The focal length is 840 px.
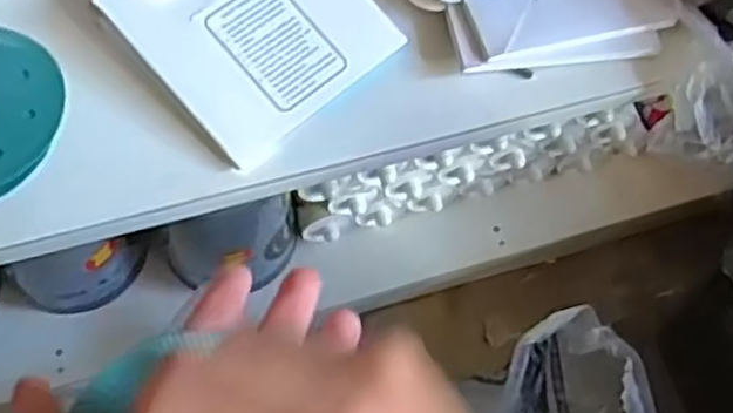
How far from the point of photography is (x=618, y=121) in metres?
0.750

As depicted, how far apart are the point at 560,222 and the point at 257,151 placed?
0.422 m

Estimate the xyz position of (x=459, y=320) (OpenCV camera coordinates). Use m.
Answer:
(0.090, 0.107, 0.814)

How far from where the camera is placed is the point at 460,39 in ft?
1.619

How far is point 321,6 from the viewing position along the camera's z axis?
499mm

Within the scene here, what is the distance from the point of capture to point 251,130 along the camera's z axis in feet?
1.559

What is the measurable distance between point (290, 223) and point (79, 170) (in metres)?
0.285

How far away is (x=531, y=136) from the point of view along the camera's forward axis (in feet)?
2.362

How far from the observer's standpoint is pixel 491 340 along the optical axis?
804 mm

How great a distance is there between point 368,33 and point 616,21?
0.151 m

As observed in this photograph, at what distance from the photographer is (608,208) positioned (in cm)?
80.1

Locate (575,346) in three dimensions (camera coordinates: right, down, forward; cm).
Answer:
(16.0, 10.5, 64.4)

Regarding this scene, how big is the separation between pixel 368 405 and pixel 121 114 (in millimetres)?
301

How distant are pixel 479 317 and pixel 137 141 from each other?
1.423 ft

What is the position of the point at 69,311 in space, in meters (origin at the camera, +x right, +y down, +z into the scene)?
(-0.241, 0.083, 0.723)

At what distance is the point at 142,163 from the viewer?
47.1 centimetres

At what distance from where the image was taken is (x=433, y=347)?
814 mm
